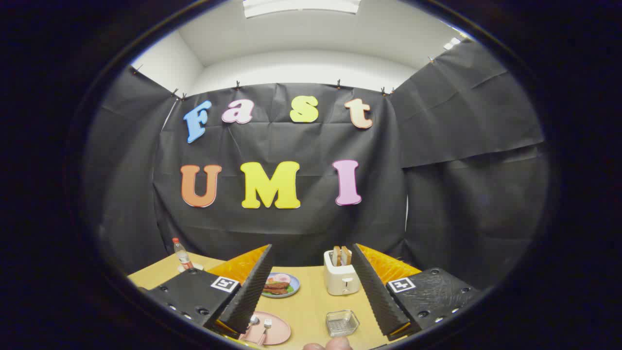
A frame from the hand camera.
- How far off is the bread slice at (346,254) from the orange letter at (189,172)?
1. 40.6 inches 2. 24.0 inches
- 1. 40.6 inches
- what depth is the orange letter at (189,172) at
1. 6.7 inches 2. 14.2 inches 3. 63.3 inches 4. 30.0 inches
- 4. 30.0 inches
